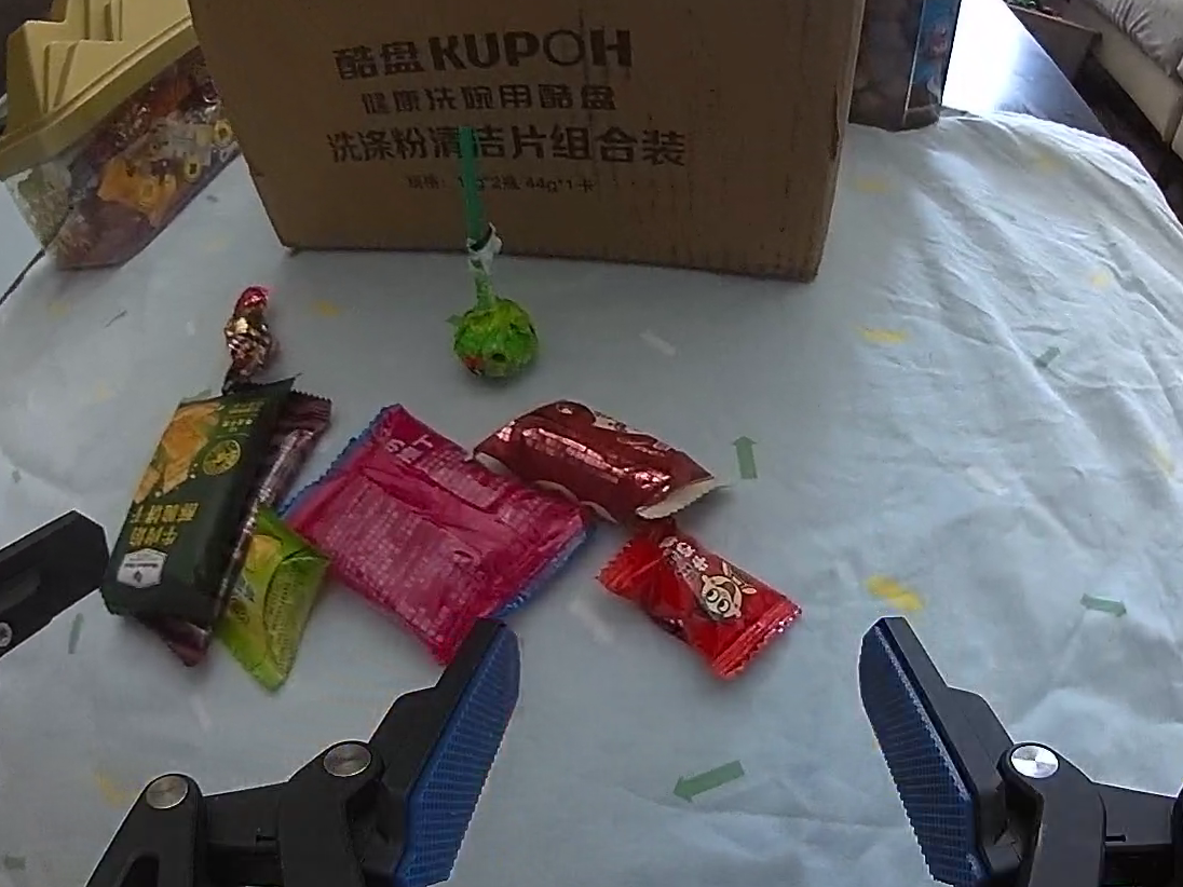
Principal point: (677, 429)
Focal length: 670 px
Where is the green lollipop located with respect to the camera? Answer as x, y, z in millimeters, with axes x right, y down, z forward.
(-59, -33, 190)
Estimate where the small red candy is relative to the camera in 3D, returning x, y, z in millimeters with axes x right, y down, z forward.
(2, 32, 149)
